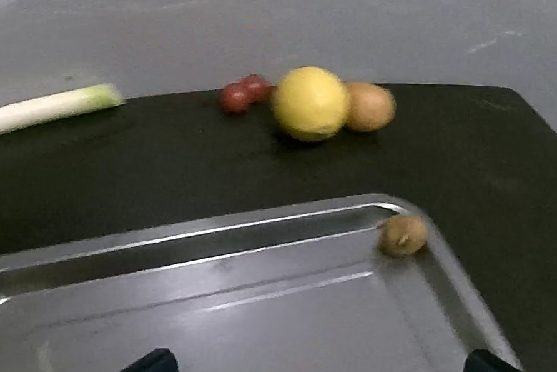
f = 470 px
### Picture this frame reflected across its horizontal center line. On which side of the lemon, right or left, does the kiwi land?
A: right
B: left
A

### If the picture were rotated 90 degrees to the right, would the lemon sit below or above the kiwi?
A: above
B: below
A

### If the image were displayed upside down on a monitor, which of the kiwi or the brown fruit located at (x=369, y=107) would a viewer see further up the screen?
A: the kiwi
B: the brown fruit
A

### If fog creeps into the image from the top edge, which of the lemon or the kiwi is swallowed first?
A: the kiwi
B: the lemon
B

